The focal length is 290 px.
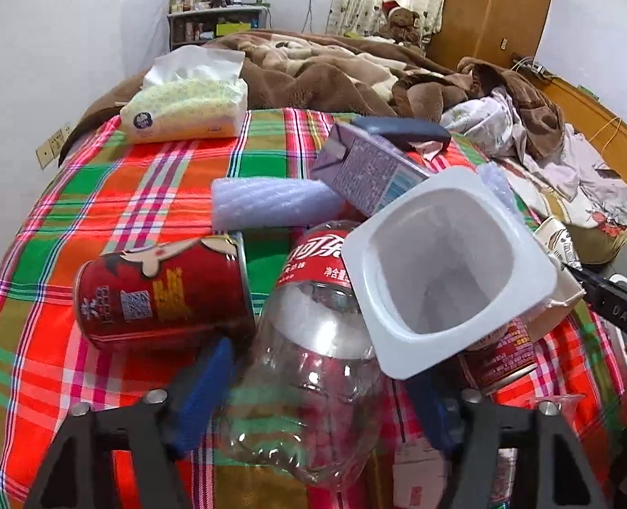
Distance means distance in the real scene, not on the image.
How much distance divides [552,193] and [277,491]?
94.7cm

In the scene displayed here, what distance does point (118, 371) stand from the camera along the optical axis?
11.5 centimetres

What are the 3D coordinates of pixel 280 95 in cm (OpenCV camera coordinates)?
(-5.5, -26.1, 41.7)

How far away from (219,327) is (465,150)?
1.312ft

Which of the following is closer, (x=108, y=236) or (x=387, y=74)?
(x=108, y=236)

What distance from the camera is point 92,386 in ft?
0.346

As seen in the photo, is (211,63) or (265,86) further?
(265,86)

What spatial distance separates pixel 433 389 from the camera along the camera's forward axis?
2.92 inches

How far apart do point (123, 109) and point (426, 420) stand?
35.3 cm

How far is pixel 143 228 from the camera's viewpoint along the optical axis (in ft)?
0.601

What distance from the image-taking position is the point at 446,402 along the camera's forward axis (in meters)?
0.068

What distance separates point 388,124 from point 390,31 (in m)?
2.340

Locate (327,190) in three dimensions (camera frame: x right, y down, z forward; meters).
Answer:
(0.009, -0.043, 0.186)

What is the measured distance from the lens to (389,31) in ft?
5.902

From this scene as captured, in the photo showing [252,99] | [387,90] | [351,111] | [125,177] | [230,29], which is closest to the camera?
[125,177]

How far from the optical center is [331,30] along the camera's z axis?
1844 mm

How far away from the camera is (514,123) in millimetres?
680
